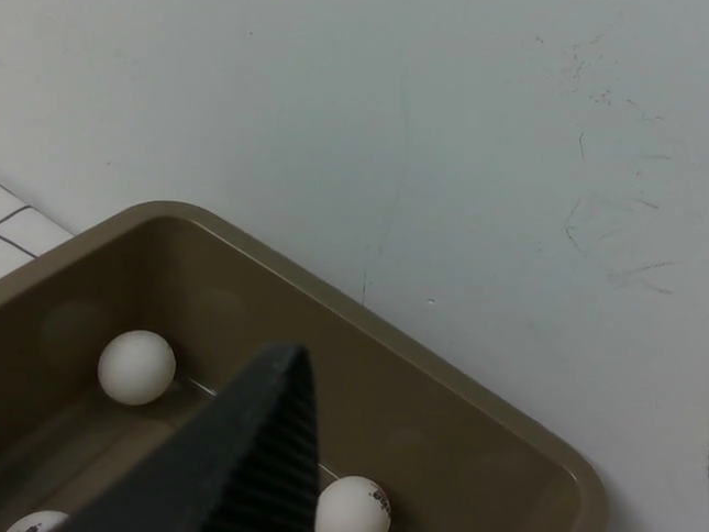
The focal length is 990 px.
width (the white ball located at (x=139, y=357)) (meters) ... 0.04
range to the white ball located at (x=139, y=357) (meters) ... 0.55
